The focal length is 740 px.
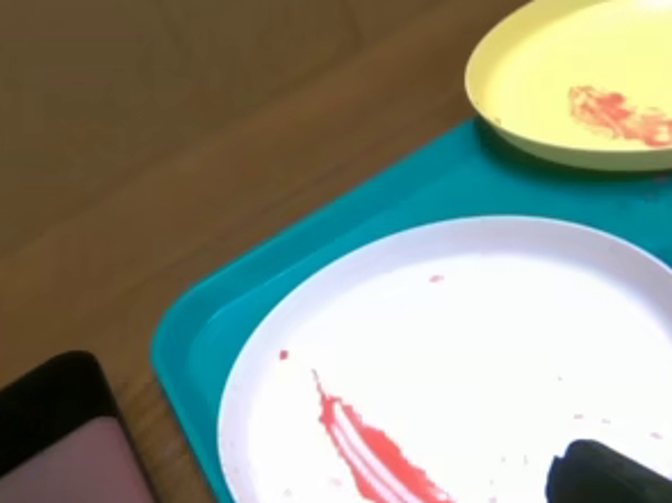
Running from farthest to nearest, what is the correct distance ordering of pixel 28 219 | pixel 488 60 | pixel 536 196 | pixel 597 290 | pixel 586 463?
pixel 28 219
pixel 488 60
pixel 536 196
pixel 597 290
pixel 586 463

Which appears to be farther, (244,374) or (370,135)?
(370,135)

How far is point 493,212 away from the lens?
15.83 inches

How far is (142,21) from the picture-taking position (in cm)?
57.2

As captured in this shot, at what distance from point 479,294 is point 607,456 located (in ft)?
0.865

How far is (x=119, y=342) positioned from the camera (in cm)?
42.7

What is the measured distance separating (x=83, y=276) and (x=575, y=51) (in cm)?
35.2

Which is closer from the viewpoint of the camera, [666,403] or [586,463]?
[586,463]

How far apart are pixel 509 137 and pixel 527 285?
0.334 feet

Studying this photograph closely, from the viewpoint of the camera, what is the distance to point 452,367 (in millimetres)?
328

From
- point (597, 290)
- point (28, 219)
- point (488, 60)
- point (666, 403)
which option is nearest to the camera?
point (666, 403)

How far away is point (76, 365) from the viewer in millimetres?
355

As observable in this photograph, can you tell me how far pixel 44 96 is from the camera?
0.561m

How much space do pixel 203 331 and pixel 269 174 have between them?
165mm

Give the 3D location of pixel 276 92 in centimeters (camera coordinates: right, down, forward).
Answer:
(-5.3, -14.0, 64.5)

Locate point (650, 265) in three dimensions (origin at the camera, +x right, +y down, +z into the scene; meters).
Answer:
(0.120, 0.005, 0.317)

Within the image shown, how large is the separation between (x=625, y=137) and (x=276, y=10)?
0.321 m

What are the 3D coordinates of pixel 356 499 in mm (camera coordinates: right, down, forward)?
(6, 93, 290)

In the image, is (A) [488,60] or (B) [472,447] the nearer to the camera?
(B) [472,447]

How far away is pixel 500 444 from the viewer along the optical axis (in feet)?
0.960

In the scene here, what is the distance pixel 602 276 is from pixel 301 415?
13.8cm

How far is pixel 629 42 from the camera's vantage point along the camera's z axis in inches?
18.38

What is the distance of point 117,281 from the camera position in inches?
19.06
